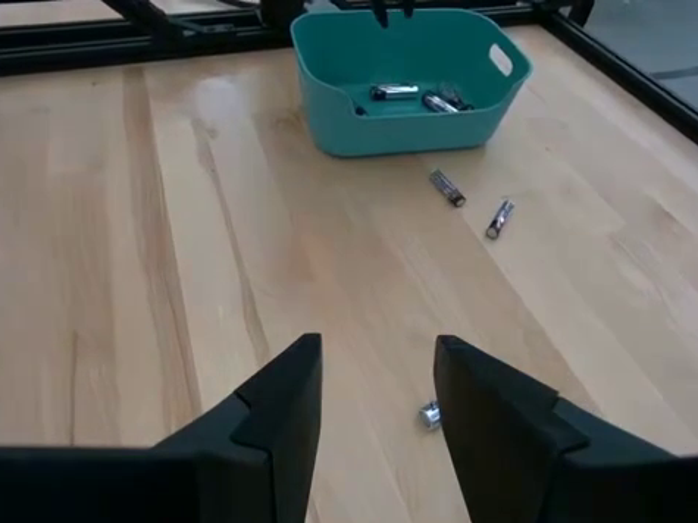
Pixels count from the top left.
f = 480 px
<question>Which way is the silvery battery @ (x=426, y=416), left or right of the gripper jaws?</question>
<answer>right</answer>
<question>Which way is the small battery @ (x=443, y=184), left or right of the gripper jaws?</question>
<answer>right</answer>
<question>In the picture from the camera on the wrist, what's the up/down difference between the silvery battery @ (x=426, y=416) and the gripper's direction line?</question>
<answer>12.6 centimetres down</answer>
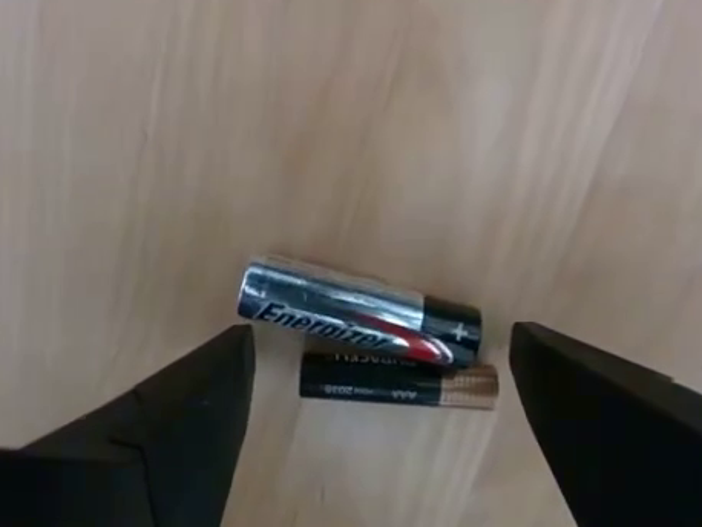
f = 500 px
<question>Which way is the silvery battery @ (x=298, y=294), left or right of the gripper jaws?</question>
<answer>left</answer>
<question>In the picture from the camera on the wrist, what's the up/down difference between the silvery battery @ (x=298, y=294) and the gripper's direction line?</question>
<answer>1.8 centimetres up</answer>
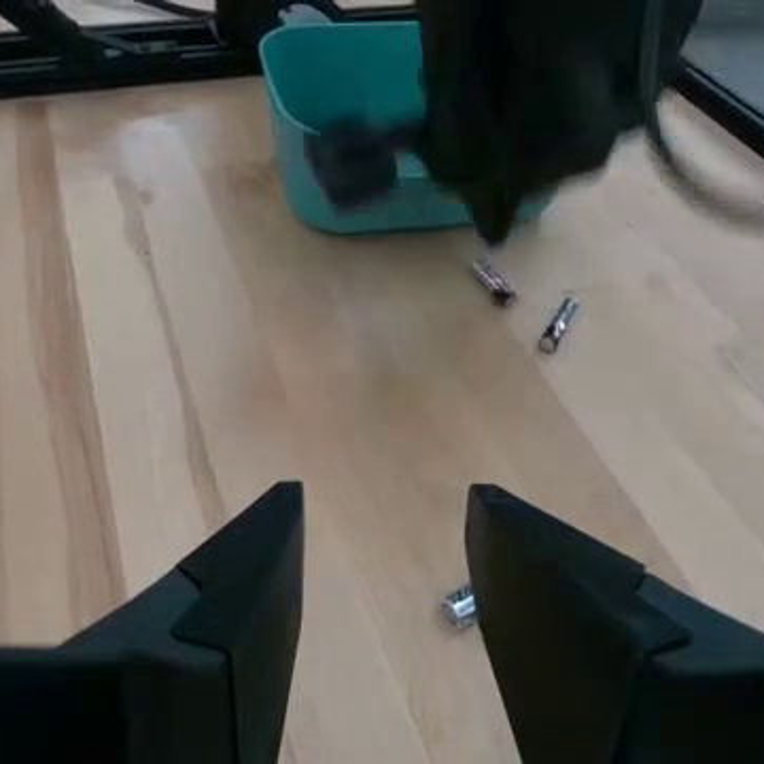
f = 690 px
<question>Which way is the small battery @ (x=554, y=336), left or right of the gripper jaws?</question>
<answer>right</answer>
